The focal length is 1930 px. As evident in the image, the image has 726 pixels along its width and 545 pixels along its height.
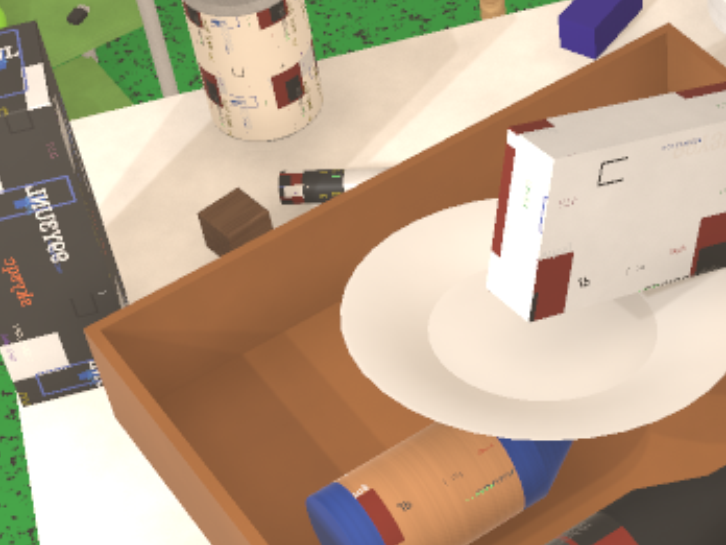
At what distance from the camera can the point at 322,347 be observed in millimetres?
1121

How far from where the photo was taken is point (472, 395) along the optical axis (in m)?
0.985

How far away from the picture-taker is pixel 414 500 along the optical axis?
0.961 metres

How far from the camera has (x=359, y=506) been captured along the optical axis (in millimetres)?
958

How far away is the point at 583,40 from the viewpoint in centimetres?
126.7

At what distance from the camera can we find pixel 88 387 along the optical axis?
1.124m

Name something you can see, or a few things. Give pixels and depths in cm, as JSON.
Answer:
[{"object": "can", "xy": [253, 40], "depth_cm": 119.4}, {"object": "plate", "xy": [520, 368], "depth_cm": 100.7}]

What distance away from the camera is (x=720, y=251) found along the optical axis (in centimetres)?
103.8

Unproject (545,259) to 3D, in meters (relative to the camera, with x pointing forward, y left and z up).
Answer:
(0.964, -0.091, 0.006)

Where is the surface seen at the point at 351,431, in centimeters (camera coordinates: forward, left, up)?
(107.4, 0.6, -8.8)

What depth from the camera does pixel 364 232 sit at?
3.683ft
